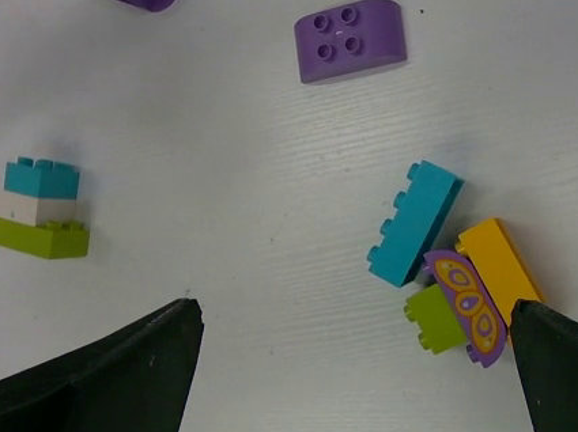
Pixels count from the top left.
<question>Would it be wrong to deny that the green brick at (53, 241) is to the left of the purple brick at (355, 37), from the camera's perspective?</question>
<answer>yes</answer>
<question>Seen from the camera, in which direction would pushing the green brick at (53, 241) sideways first bring it nearer to the purple brick at (355, 37): right or left?</question>
<answer>right</answer>
